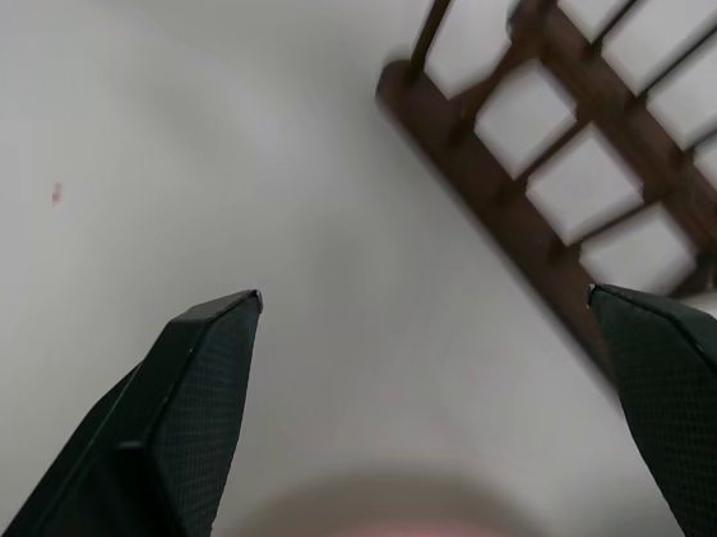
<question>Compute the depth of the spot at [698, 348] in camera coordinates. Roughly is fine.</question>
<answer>Approx. 7 centimeters</answer>
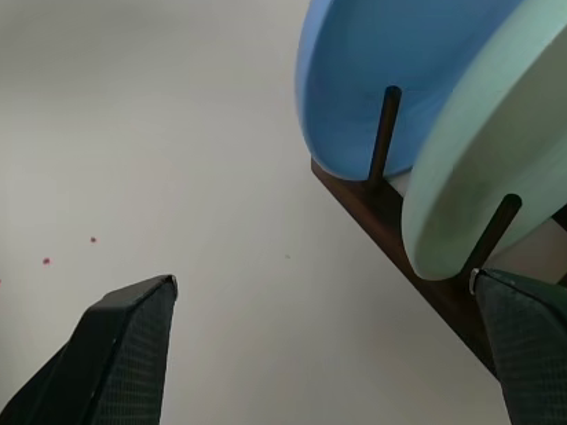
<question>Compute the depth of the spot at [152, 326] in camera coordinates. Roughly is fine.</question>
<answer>Approx. 8 centimeters</answer>
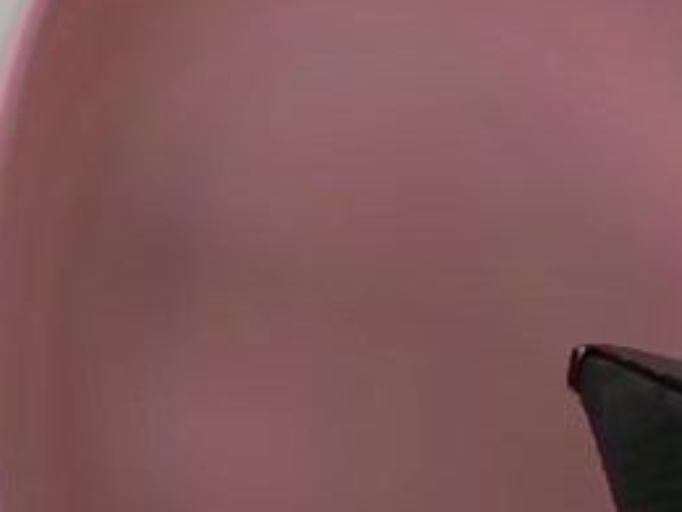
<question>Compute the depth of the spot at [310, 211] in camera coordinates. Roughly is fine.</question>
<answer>Approx. 14 centimeters</answer>
